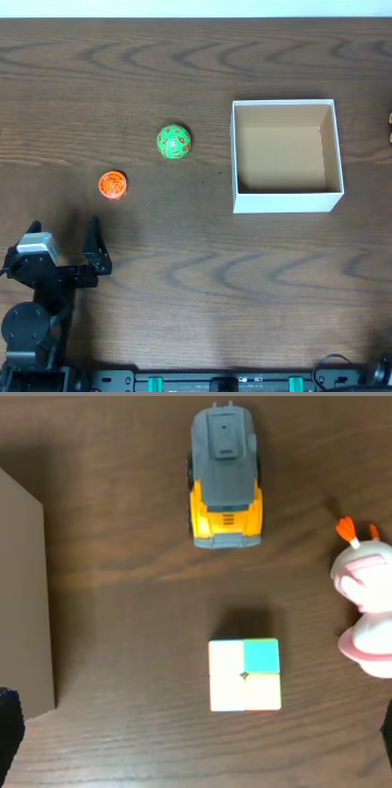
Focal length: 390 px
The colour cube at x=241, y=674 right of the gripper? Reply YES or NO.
YES
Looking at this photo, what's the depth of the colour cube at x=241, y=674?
27.5 centimetres
